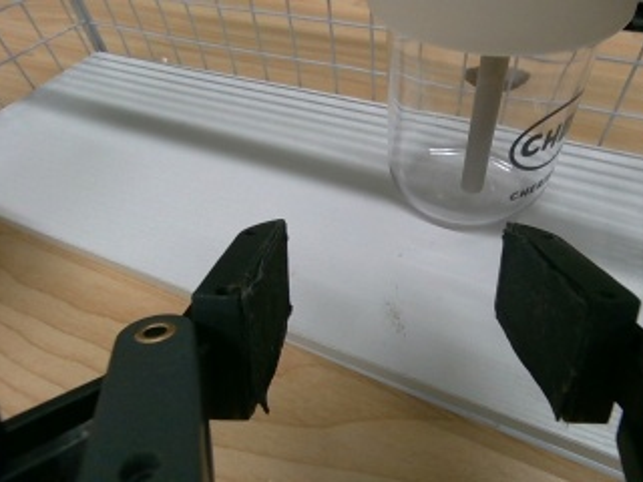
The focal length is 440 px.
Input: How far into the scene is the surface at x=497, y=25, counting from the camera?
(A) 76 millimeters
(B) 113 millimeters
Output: (B) 113 millimeters
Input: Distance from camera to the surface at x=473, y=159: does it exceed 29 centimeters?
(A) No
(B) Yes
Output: (A) No
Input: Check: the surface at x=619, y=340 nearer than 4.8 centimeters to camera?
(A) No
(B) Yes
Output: (A) No
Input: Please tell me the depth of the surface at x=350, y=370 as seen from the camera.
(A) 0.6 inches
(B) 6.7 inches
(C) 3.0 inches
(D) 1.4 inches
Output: (B) 6.7 inches
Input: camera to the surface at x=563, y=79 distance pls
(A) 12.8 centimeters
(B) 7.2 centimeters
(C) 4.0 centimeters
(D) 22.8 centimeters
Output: (A) 12.8 centimeters
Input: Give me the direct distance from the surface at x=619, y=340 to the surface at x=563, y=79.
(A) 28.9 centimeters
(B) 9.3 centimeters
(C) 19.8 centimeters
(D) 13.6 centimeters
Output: (B) 9.3 centimeters
